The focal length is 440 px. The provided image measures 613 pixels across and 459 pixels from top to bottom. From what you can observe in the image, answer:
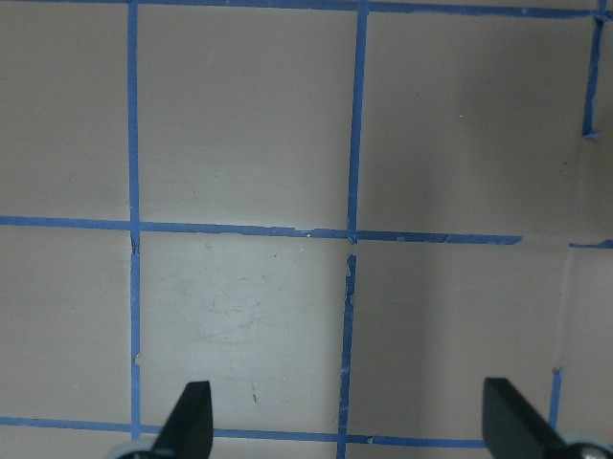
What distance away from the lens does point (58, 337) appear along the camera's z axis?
504 millimetres

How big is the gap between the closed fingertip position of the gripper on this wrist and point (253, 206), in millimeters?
342

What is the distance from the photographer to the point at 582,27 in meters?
0.456

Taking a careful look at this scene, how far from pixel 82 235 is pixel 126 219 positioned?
2.09 inches

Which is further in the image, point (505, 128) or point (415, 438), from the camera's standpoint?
point (415, 438)

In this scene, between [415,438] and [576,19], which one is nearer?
[576,19]

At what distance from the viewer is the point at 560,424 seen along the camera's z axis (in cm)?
50.9

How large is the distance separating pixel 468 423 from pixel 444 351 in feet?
0.300

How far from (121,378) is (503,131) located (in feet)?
1.655

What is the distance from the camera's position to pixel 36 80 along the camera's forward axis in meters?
0.470

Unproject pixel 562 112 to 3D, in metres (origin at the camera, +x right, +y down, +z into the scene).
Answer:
(0.267, -0.126, 0.467)

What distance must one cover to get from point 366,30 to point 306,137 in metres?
0.125

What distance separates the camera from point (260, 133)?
47.3cm

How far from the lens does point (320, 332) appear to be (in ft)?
1.637

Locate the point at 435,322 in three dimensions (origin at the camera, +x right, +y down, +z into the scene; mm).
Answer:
(141, 102, 496)

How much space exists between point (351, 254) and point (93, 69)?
1.110 ft

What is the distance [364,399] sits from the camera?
1.667 ft

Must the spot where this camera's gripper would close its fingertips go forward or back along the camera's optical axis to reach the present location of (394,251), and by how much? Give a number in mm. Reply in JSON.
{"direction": "forward", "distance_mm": 327}

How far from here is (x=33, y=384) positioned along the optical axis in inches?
20.14

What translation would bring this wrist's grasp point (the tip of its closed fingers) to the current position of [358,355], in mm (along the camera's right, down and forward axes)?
(44, 83, 342)

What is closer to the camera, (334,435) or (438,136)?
(438,136)

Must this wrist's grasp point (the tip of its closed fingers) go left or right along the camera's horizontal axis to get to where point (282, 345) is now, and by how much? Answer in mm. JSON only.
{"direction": "left", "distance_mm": 43}

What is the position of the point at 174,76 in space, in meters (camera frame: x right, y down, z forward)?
(-0.141, -0.163, 0.467)

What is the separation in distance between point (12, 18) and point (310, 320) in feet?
1.480

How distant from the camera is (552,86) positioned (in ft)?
1.522
